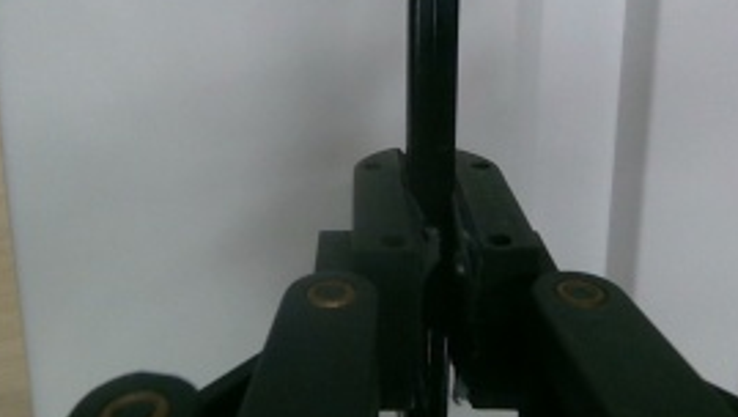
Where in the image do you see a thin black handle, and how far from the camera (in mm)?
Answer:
column 434, row 12, 85 mm
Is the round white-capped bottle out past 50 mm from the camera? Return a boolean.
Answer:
I can't answer that: there isn't a round white-capped bottle in the photo.
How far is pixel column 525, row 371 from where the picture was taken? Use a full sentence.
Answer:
Pixel column 525, row 371 sits 81 mm from the camera.
